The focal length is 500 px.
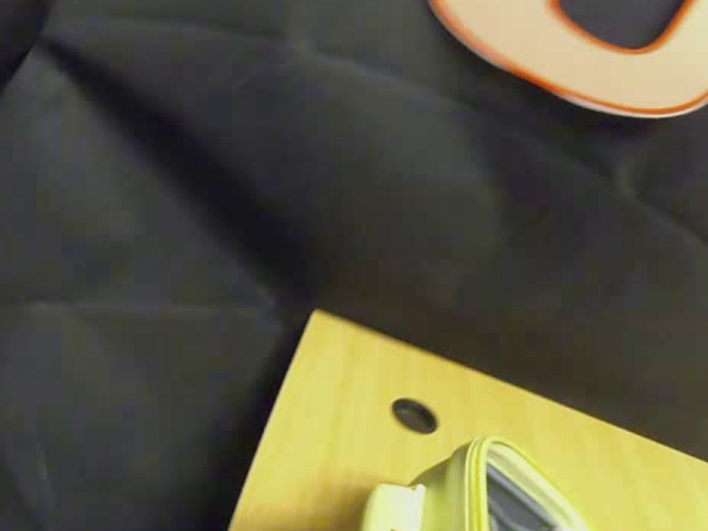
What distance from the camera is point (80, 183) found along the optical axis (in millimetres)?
482

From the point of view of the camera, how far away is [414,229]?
20.93 inches

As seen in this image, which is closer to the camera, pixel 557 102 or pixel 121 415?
pixel 557 102

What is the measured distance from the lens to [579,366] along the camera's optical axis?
587 mm

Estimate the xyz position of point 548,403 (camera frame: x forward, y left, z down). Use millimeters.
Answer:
(667, -296, 226)

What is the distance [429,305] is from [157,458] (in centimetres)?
46.0

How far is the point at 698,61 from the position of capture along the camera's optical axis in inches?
14.05

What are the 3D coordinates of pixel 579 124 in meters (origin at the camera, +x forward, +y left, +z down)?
(0.436, -0.216, -0.172)

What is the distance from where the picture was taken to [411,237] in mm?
538

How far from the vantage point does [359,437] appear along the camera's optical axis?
469mm

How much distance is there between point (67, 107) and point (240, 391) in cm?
48.1

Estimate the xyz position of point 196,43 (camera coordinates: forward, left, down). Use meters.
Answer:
(0.432, 0.156, -0.264)

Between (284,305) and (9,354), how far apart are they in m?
0.37

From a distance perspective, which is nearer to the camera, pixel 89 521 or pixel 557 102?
pixel 557 102

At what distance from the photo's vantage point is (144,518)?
633 mm

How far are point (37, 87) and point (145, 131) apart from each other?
5.81 inches

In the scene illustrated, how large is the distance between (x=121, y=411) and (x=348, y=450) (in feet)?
1.12

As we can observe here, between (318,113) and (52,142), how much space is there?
28.6cm

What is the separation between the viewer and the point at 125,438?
1.937 ft

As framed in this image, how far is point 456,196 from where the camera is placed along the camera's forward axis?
50.1 cm
